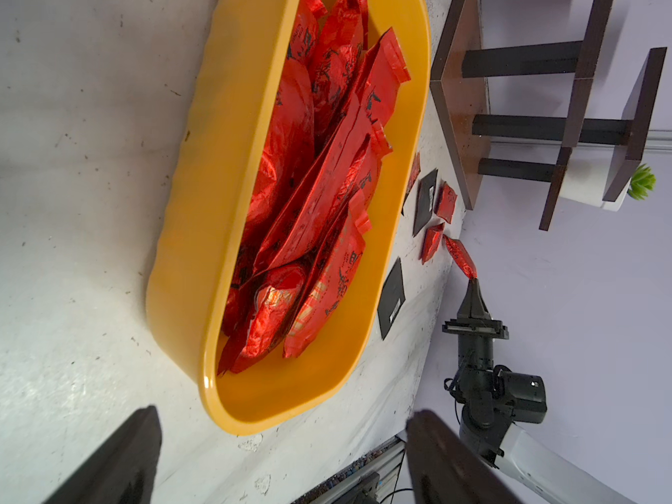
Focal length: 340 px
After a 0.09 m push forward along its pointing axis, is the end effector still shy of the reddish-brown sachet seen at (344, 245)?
Yes

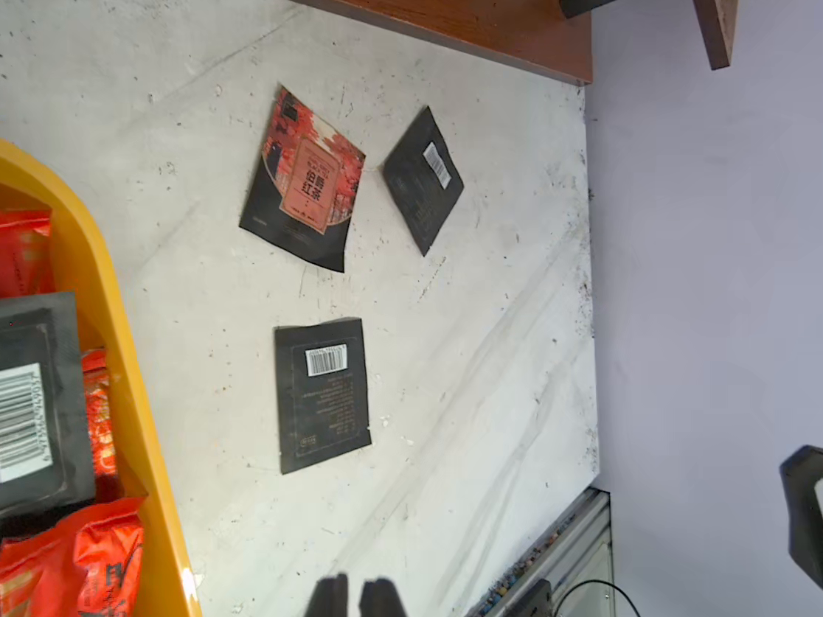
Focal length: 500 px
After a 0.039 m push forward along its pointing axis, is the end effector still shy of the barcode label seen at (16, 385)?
Yes

